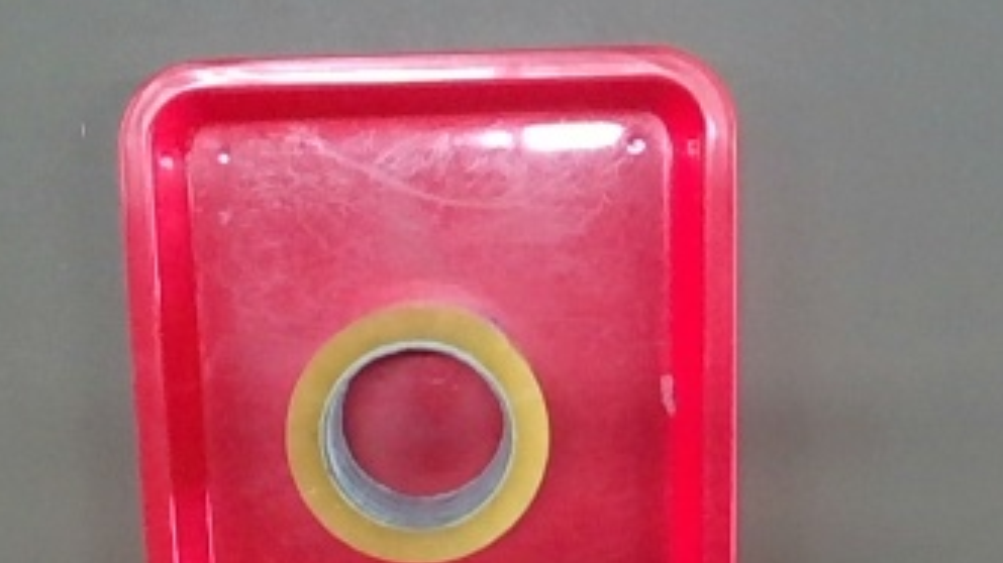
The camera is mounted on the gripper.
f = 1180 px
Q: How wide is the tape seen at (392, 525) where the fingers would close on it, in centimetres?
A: 11.1
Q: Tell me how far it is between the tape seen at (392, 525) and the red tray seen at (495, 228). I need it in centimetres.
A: 14.2
